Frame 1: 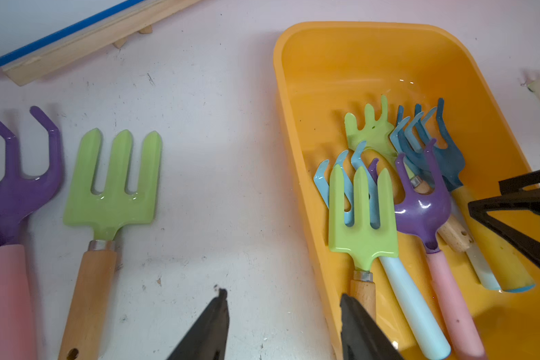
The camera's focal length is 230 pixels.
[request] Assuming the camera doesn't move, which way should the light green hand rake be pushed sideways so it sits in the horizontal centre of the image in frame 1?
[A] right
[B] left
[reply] [A] right
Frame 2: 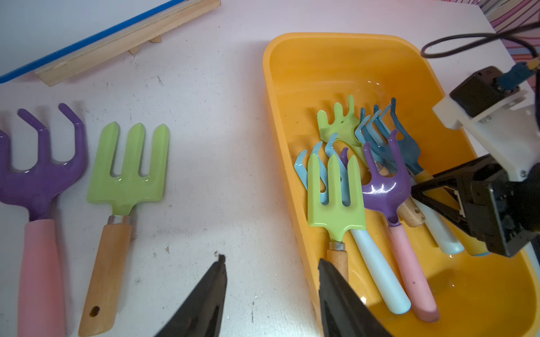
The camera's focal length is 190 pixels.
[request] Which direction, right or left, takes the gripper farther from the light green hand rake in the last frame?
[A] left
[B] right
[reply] [B] right
